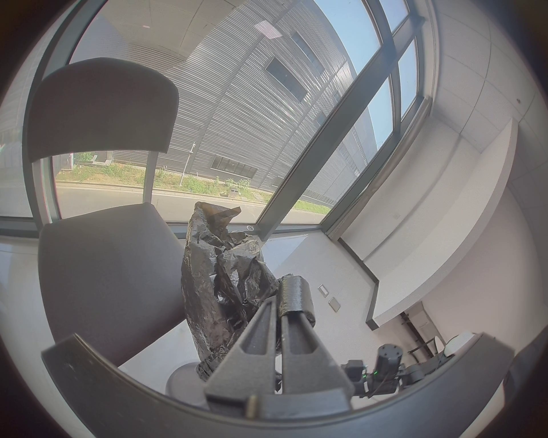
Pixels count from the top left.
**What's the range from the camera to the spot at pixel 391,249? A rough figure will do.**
204 cm

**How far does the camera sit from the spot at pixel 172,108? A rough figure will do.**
28 cm

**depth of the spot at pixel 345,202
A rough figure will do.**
226 cm

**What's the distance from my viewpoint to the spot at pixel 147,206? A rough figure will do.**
37 cm

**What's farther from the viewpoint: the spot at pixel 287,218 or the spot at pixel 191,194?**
the spot at pixel 287,218

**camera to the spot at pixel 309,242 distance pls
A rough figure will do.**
187 cm

